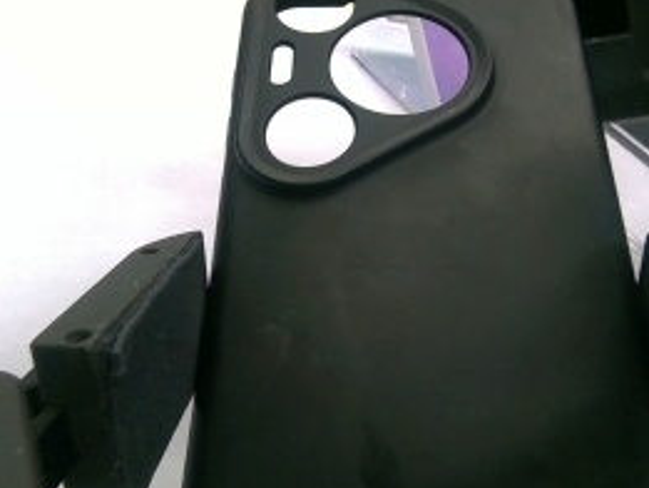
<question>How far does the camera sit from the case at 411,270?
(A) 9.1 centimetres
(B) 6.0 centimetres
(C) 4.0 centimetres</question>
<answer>(A)</answer>
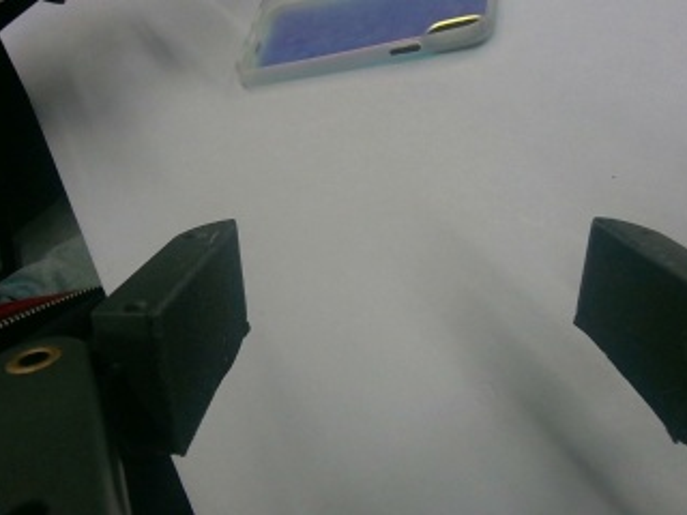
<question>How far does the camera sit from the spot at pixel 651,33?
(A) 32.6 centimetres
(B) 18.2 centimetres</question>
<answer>(B)</answer>
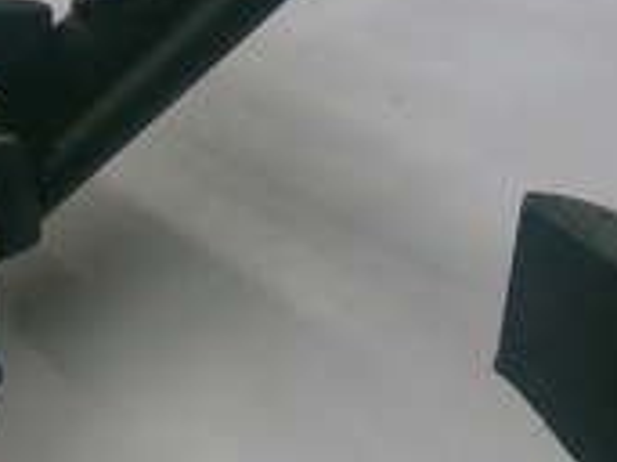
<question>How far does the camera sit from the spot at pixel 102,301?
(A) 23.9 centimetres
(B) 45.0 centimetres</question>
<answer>(A)</answer>
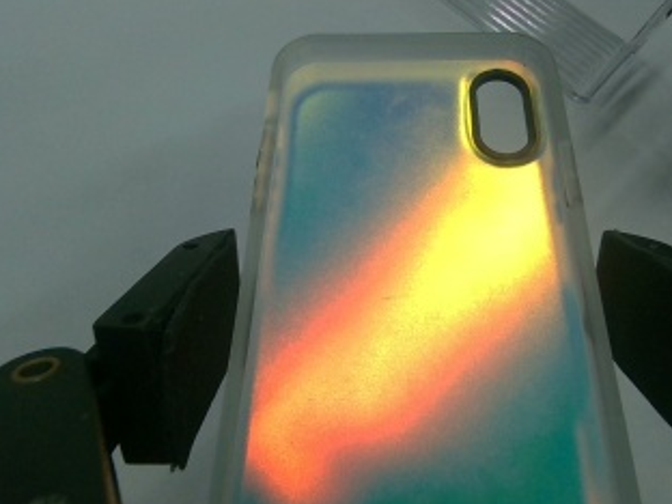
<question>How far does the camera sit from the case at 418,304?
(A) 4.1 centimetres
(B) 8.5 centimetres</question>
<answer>(B)</answer>
